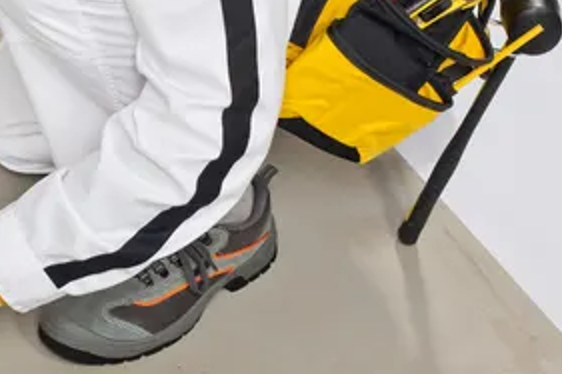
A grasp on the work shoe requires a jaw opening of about 0.1 m.
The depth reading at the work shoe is 2.1 m.
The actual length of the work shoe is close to 0.3 m.
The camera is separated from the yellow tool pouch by 1.9 m.
